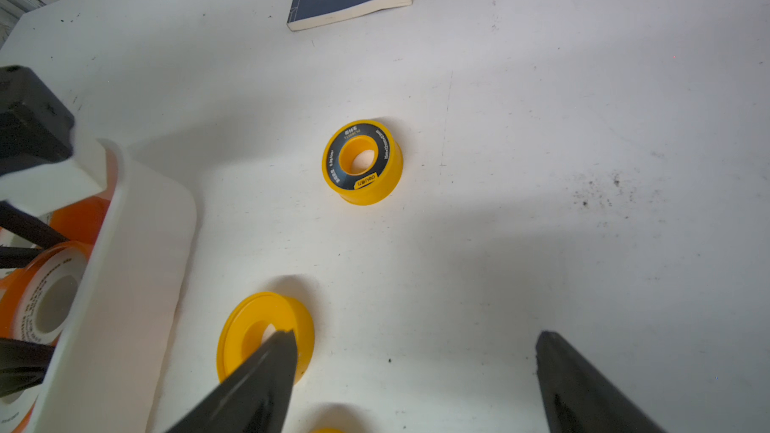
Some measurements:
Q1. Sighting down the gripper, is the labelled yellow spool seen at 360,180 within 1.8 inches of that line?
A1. Yes

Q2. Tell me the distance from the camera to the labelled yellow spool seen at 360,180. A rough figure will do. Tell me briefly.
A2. It's about 7 inches away.

